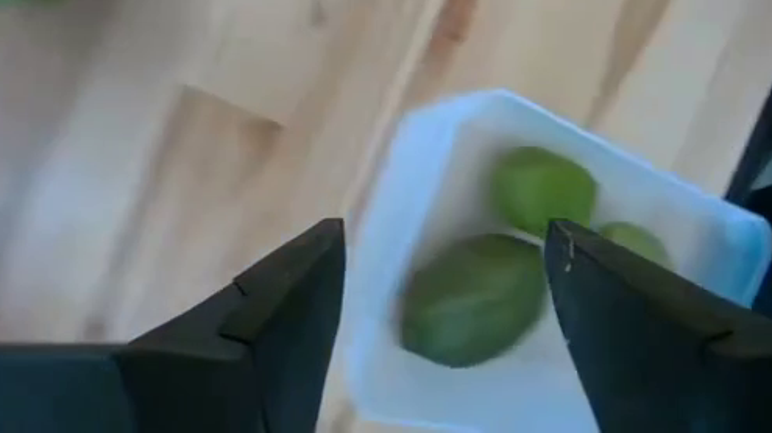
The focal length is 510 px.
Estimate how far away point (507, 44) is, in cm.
25.3
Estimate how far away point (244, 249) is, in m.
0.22
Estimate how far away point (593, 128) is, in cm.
28.1
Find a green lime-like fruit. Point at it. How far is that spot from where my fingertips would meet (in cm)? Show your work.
Where the fingertips would meet: pixel (452, 245), depth ≈ 11.0 cm
Green lime-like fruit: pixel (543, 186), depth ≈ 22.3 cm
Forward = object depth − fingertip depth = 22.3 − 11.0 = 11.3 cm
Right of the fingertips ≈ 5.1 cm
Down from the fingertips ≈ -0.6 cm
Total distance = √(forward² + right² + down²) = √(11.3² + 5.1² + (-0.6)²) = 12.4 cm
